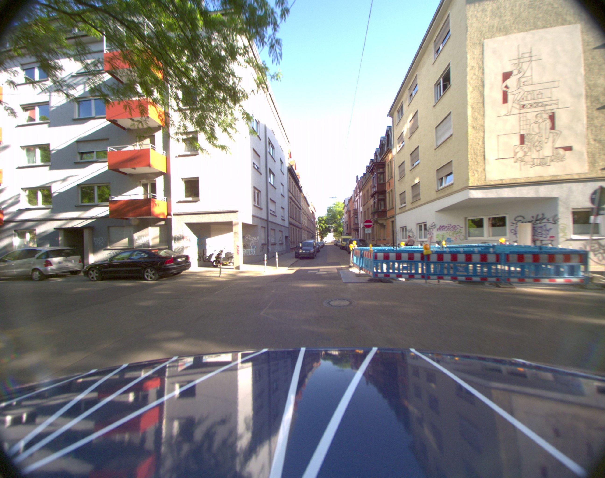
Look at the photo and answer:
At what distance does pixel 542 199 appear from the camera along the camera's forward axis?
9.69 meters

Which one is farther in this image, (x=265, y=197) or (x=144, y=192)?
(x=265, y=197)

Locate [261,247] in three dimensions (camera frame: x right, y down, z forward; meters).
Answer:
(-3.21, 0.50, 16.30)

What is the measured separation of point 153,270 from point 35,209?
12.8 metres

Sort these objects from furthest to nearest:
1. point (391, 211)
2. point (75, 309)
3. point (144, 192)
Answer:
point (391, 211), point (144, 192), point (75, 309)

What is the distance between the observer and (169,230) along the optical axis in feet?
41.9

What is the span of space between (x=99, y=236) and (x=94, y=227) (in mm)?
675

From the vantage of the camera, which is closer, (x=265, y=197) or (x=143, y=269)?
(x=143, y=269)

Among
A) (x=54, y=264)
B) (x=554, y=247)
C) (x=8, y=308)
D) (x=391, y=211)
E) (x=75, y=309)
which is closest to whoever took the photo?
(x=75, y=309)

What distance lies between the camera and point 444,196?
12668 millimetres

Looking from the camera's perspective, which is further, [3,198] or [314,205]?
[314,205]

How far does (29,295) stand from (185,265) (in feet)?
17.6

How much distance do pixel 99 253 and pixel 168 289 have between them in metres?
9.09

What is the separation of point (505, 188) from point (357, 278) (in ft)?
26.8

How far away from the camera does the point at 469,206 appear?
1069cm

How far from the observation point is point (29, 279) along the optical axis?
398 inches

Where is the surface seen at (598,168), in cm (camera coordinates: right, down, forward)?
(1287, -320, 929)

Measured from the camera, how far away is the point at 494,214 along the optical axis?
11.4 metres

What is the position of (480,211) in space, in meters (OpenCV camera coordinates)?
(9.90, -1.66, 11.89)

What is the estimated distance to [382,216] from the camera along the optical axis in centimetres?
2524

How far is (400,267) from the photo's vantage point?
715 cm

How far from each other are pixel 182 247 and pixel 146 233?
97.0 inches

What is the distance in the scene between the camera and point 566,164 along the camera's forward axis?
9534 millimetres
